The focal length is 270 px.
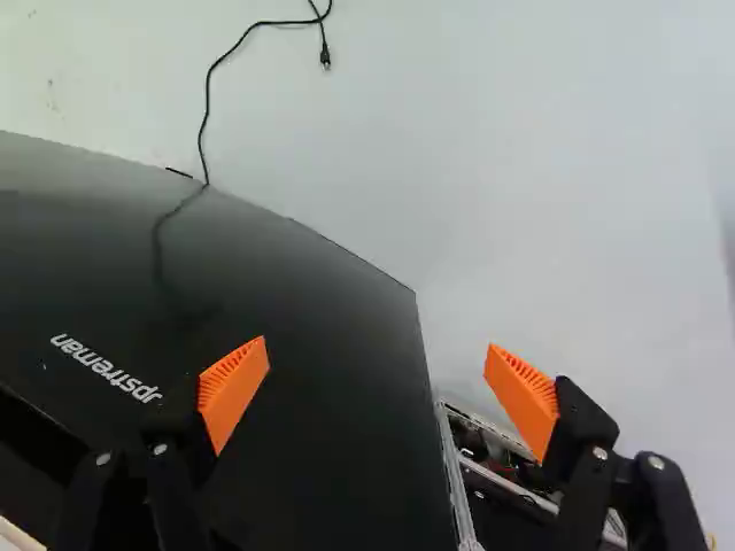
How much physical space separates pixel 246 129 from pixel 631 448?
1.611 m

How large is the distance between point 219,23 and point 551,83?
959 millimetres

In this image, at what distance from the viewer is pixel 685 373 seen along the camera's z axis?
2.777 ft

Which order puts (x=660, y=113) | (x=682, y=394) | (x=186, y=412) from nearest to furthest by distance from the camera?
(x=186, y=412) < (x=660, y=113) < (x=682, y=394)

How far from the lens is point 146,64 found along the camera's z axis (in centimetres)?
81.1

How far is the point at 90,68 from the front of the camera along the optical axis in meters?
0.827

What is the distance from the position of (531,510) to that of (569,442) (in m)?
0.747

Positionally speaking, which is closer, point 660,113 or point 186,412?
point 186,412

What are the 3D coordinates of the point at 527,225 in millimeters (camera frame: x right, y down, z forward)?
(430, -184, 804)

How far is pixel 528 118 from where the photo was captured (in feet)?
2.475

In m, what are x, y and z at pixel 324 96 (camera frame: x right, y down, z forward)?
(-0.164, -0.552, 0.785)

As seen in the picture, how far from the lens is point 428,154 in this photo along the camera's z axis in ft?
2.595

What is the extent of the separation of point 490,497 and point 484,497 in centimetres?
1.6

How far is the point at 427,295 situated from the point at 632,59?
0.844m

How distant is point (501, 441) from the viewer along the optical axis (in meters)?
0.879

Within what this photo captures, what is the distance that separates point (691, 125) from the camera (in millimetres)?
723

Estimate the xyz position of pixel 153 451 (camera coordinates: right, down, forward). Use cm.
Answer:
(-8.4, 6.0, 9.8)

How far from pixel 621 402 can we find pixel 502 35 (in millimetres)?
1154

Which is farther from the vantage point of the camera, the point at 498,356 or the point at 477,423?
the point at 477,423

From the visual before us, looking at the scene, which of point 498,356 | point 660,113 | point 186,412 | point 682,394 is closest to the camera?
point 186,412

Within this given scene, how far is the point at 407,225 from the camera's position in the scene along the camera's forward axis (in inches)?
32.75

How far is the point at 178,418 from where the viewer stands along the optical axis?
0.358ft
